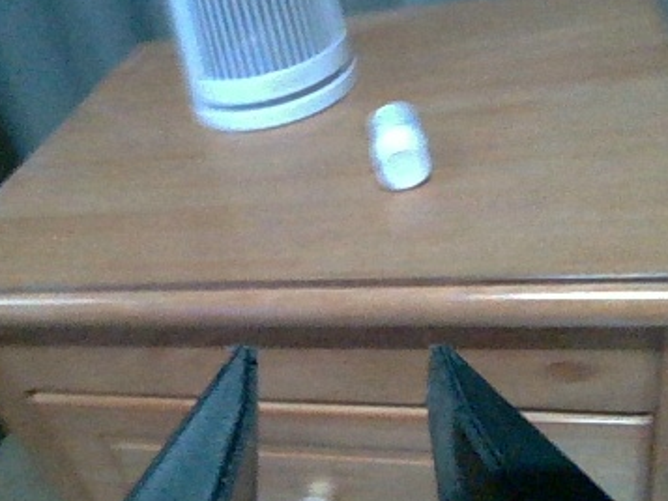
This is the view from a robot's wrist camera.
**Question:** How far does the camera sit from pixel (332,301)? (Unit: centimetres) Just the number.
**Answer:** 37.4

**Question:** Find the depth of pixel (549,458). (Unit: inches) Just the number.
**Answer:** 3.1

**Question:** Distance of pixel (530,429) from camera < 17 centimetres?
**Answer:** Yes

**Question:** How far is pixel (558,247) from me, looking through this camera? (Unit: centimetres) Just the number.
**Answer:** 37.1

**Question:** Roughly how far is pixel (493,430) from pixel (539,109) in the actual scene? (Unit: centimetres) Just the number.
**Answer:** 43.1

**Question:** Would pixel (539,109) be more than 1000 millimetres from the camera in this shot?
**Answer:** No

